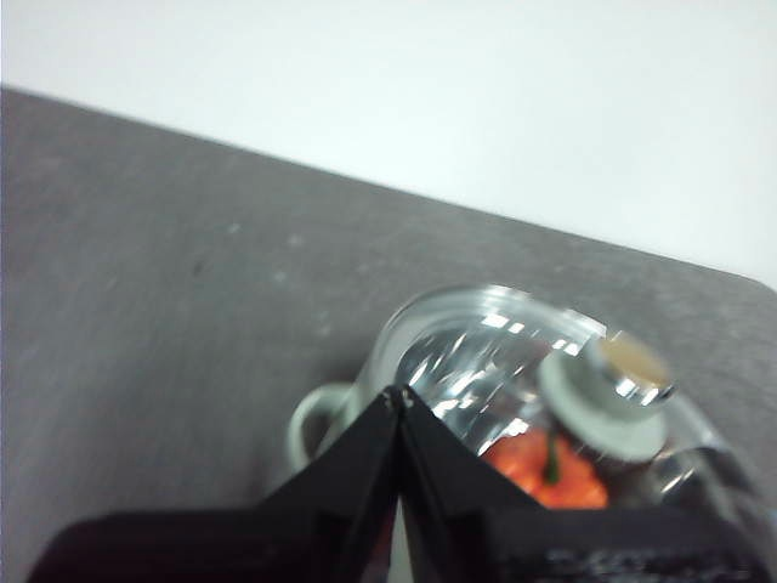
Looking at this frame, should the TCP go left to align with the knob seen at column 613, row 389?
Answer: No
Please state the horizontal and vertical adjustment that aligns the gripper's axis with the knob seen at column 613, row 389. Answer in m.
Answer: 0.104 m to the right, 0.066 m down
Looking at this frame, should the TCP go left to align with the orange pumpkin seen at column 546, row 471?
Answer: No
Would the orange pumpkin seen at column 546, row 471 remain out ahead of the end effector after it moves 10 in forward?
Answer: No
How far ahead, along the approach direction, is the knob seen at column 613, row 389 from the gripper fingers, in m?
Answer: Approx. 0.119 m
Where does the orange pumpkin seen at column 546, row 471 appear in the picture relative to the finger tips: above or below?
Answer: Below
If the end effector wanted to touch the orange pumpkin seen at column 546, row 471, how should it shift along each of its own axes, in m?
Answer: 0.082 m to the right, 0.128 m down, 0.136 m forward
